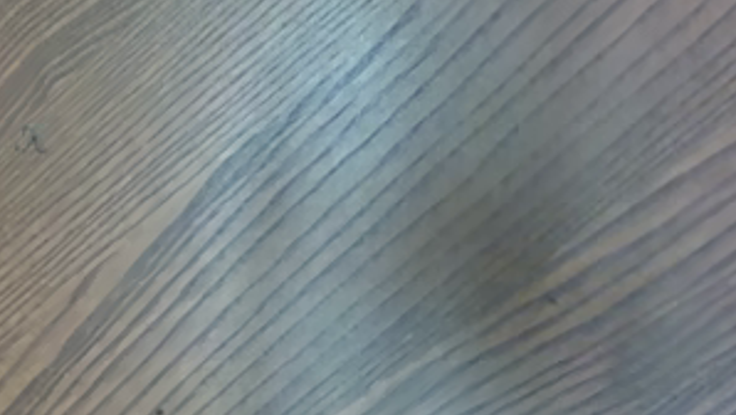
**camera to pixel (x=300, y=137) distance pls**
Approximately 36.0 cm.

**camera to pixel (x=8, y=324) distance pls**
Approximately 37.1 cm.

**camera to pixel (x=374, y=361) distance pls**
Approximately 36.5 cm.

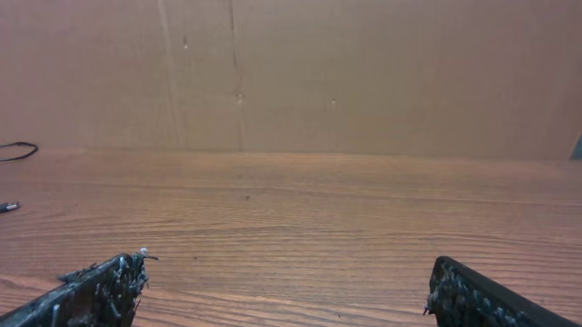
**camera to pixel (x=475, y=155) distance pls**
Approximately 59.9 cm.

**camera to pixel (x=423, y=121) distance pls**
Approximately 58.4 cm.

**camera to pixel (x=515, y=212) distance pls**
Approximately 42.3 cm.

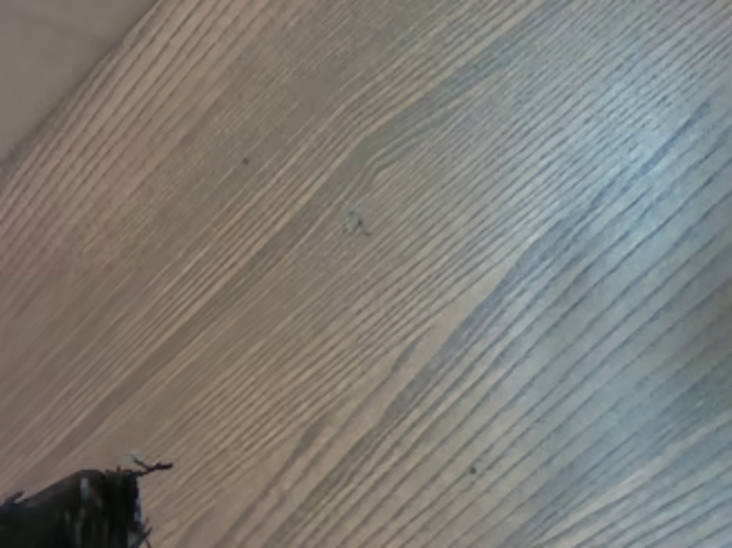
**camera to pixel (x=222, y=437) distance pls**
Approximately 44.1 cm.

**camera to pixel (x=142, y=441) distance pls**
Approximately 46.6 cm.

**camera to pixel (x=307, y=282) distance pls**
Approximately 41.5 cm.

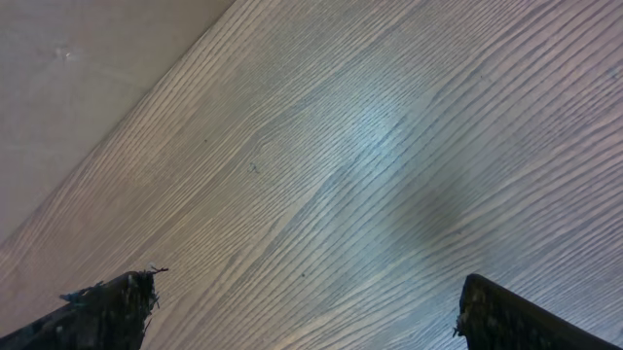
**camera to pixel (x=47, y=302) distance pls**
Approximately 48.8 cm.

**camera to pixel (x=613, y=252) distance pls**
Approximately 29.6 cm.

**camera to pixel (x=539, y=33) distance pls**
Approximately 31.3 cm.

